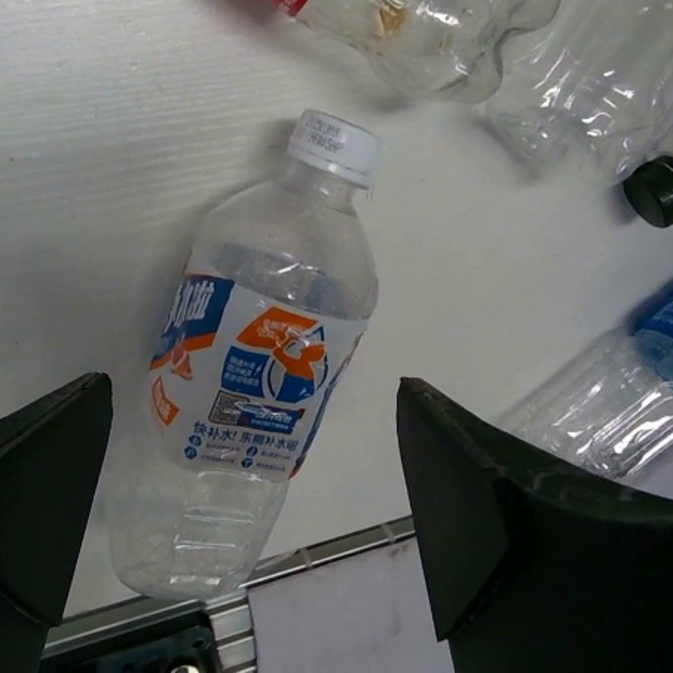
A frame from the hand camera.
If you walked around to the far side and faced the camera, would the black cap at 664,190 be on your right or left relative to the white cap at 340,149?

Left.

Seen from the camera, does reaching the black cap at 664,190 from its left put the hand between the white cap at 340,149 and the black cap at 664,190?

Yes.

